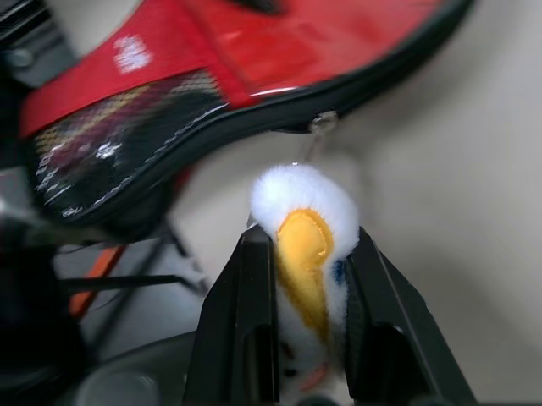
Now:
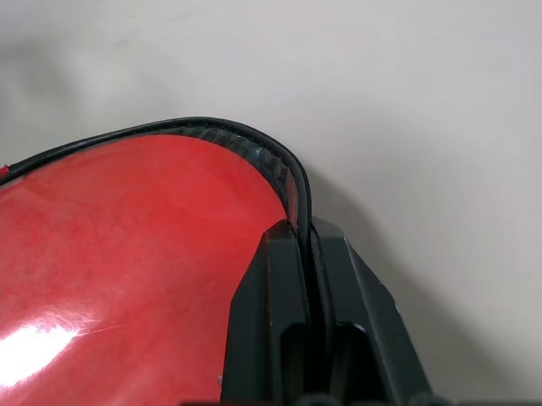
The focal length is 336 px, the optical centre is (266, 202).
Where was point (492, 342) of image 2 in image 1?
out of view
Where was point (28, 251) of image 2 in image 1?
out of view
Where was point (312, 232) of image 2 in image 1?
on the gripper
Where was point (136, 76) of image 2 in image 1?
out of view
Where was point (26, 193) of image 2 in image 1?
out of view
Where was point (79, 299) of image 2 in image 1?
out of view
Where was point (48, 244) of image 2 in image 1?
out of view
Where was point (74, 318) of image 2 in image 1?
out of view
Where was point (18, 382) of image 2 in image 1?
out of view
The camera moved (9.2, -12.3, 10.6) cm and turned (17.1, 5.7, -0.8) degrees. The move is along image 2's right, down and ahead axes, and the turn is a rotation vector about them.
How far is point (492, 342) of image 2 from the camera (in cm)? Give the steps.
Match in image 1: out of view, so can't triangulate
Estimated depth ≈ 10.2 cm
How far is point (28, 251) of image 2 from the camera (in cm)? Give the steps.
Match in image 1: out of view, so can't triangulate
Estimated depth ≈ 13.5 cm
